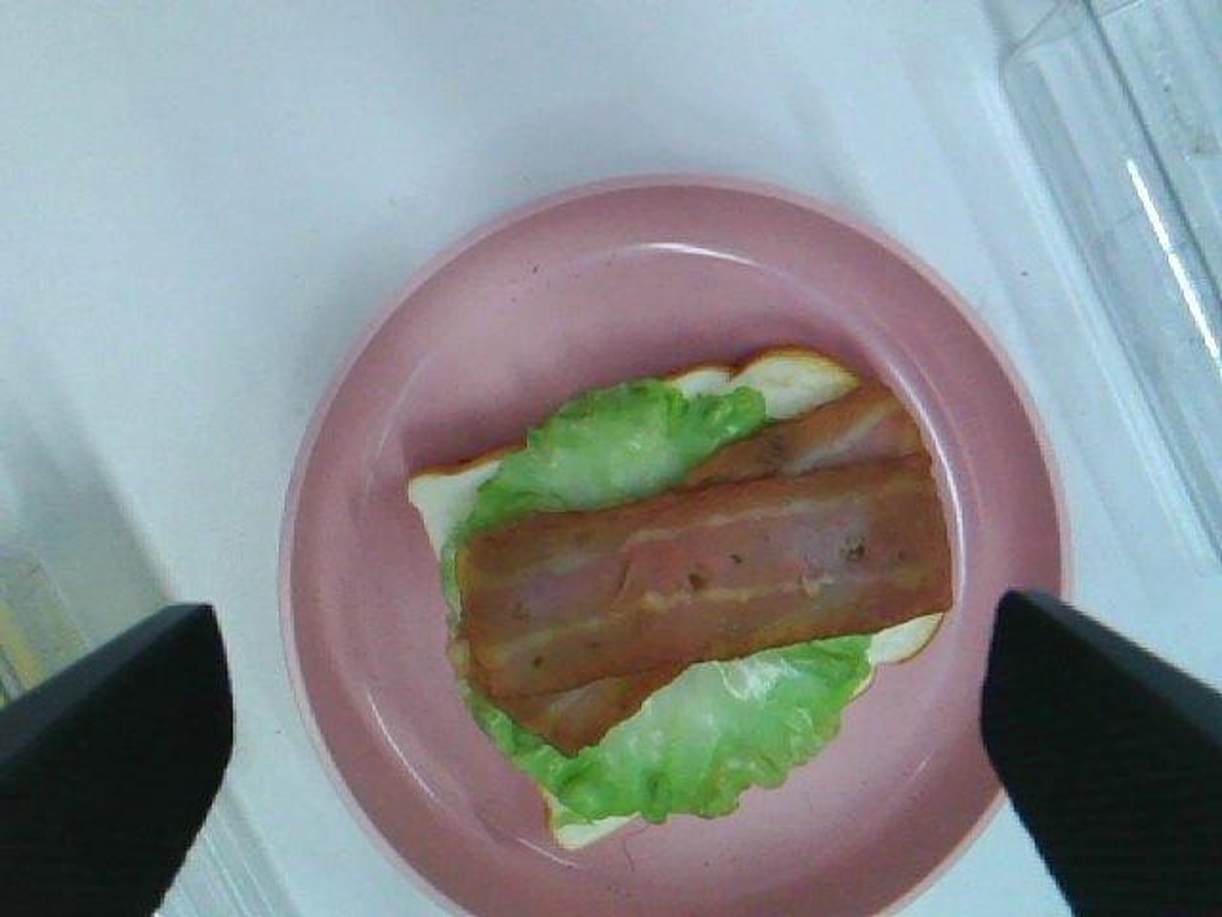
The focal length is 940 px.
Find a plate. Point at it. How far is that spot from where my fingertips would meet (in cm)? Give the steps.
Where the fingertips would meet: at (606, 663), depth ≈ 12.1 cm
Plate: at (634, 277), depth ≈ 26.8 cm
Ahead = object depth - fingertip depth = 26.8 - 12.1 = 14.7 cm
Right of the fingertips ≈ 0.8 cm
Down from the fingertips ≈ -7.1 cm
Distance = √(ahead² + right² + down²) = √(14.7² + 0.8² + (-7.1)²) = 16.3 cm
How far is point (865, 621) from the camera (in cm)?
24.3
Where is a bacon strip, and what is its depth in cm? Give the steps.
Pixel: (715, 572)
Edges: (463, 617), (943, 534)
Apparent size = √((943 - 463)² + (617 - 534)²) = 487 px
Physical size ≈ 12.6 cm
Distance = focal length × physical size / apparent size = 940 × 12.6 / 487 = 24.3 cm
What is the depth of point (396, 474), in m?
0.264
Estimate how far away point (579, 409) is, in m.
0.247
